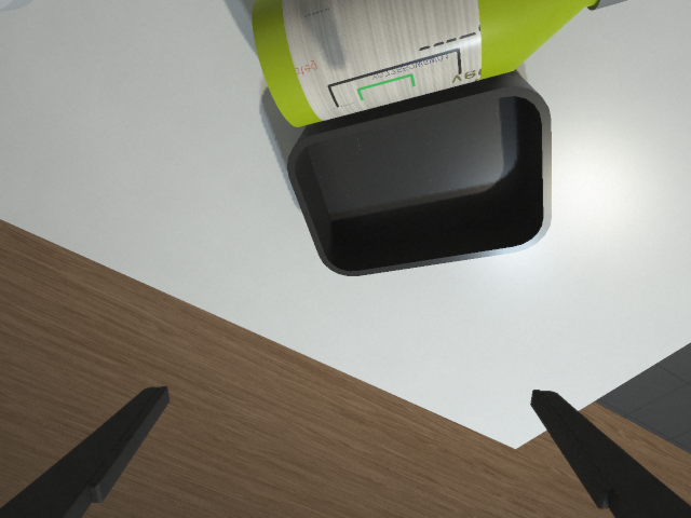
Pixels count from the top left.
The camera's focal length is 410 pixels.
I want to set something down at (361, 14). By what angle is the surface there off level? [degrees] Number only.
24
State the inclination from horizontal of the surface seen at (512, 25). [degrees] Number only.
13
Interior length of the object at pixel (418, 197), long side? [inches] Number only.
5.2
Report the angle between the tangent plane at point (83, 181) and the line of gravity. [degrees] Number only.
90
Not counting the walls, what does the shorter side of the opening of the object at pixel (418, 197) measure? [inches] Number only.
3.5
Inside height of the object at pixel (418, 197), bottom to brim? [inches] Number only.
1.4
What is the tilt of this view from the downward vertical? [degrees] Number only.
36
